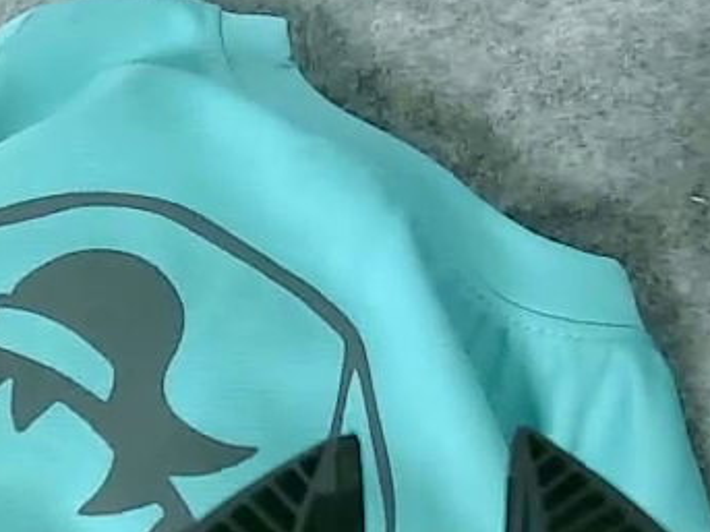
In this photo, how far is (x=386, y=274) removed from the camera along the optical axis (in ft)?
0.655

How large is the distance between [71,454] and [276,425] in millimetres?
39

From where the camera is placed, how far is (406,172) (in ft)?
0.722

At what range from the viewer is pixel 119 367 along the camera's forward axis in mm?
187

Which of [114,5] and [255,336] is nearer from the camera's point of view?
[255,336]

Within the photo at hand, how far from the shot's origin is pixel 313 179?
0.685ft

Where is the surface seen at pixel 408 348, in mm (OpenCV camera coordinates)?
(11, 18, 197)

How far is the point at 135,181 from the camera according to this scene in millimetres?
208

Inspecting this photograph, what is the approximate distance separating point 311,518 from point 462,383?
0.293 ft

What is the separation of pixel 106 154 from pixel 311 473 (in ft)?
0.368

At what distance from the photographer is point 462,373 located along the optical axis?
198 millimetres

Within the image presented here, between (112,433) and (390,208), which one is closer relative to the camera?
(112,433)

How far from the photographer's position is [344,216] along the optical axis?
20.5 centimetres

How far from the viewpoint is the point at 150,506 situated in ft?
0.582

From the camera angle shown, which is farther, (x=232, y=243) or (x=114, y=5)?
(x=114, y=5)

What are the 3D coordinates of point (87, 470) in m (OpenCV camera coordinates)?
(-0.050, 0.039, 0.179)

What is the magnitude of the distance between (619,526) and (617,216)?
0.158 meters

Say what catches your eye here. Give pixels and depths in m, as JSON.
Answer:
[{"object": "teal shirt", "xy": [172, 323], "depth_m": 0.192}]
